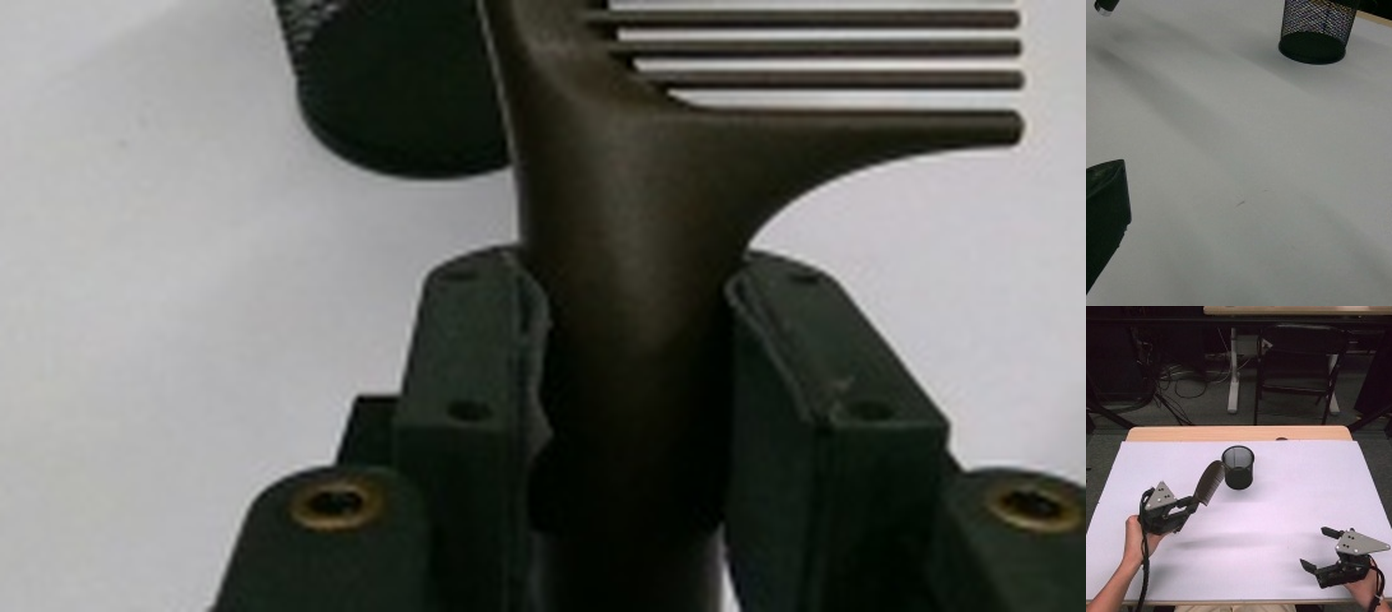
Relative to the camera, the comb seen at (666, 17) sits at a depth of 98 mm.
By my estimate, the point at (192, 534) is 209 mm from the camera.
The camera sees the point at (735, 514) at a depth of 95 mm.
